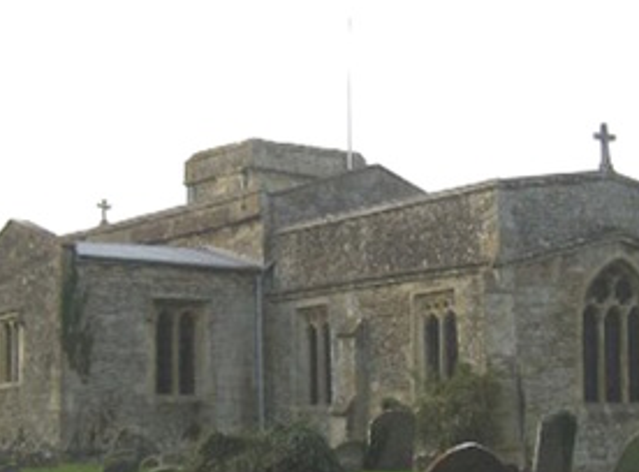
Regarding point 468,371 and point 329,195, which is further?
point 329,195

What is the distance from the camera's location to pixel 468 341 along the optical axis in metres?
28.2

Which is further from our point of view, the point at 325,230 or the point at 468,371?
the point at 325,230

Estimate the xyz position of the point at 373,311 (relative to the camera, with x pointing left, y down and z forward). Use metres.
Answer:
(-1.18, 1.64, 30.86)

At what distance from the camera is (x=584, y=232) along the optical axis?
28.8m

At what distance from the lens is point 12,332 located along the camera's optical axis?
35.6 metres

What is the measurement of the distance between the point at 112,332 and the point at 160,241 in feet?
27.4

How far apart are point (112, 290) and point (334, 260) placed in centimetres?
519

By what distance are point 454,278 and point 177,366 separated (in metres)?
7.95

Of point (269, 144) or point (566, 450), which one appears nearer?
point (566, 450)

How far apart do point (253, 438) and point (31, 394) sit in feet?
48.7

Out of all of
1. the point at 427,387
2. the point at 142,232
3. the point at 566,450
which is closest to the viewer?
the point at 566,450

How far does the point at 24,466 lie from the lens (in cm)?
3007

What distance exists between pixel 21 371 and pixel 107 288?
366cm

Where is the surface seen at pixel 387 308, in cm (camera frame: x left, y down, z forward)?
(-147, 157, 3047)

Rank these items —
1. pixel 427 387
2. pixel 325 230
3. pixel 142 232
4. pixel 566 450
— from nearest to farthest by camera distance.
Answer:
pixel 566 450 < pixel 427 387 < pixel 325 230 < pixel 142 232

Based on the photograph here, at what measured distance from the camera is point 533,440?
2707 centimetres

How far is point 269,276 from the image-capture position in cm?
3460

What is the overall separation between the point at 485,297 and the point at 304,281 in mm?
6608

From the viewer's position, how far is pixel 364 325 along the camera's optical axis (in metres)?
31.0

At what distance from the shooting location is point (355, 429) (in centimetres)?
3062

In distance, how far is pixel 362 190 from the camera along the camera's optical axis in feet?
123

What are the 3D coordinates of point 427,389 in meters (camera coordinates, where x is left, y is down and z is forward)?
(-2.11, 3.02, 27.74)
